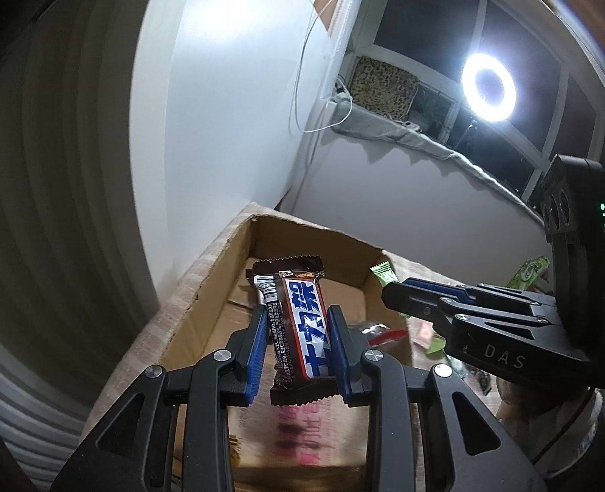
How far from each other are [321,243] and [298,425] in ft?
0.64

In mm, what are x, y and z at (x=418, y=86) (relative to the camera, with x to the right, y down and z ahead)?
(693, -956, 955)

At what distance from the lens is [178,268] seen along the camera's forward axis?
0.23 meters

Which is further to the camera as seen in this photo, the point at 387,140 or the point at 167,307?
the point at 387,140

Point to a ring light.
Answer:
(488, 86)

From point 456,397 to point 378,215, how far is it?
2.556 ft

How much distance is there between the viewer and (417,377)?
0.07 metres

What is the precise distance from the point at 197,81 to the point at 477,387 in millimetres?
455

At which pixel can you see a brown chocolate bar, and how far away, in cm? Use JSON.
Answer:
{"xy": [298, 321], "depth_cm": 10.5}

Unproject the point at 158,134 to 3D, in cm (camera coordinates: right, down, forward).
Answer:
(-9.5, -8.0, 12.3)

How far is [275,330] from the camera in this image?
0.10 meters

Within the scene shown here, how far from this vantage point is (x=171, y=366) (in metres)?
0.12

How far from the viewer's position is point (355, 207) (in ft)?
2.57

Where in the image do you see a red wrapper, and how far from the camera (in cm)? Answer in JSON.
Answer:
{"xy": [381, 333], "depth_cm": 17.1}

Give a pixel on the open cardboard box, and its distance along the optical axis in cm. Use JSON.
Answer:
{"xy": [211, 287], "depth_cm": 18.2}

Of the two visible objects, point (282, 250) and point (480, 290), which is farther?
point (282, 250)

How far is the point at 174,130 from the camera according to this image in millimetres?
146

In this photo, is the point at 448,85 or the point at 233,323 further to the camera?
the point at 448,85

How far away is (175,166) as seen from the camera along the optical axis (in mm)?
169

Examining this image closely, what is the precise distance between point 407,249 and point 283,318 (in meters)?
0.83

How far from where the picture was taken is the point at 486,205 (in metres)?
0.63
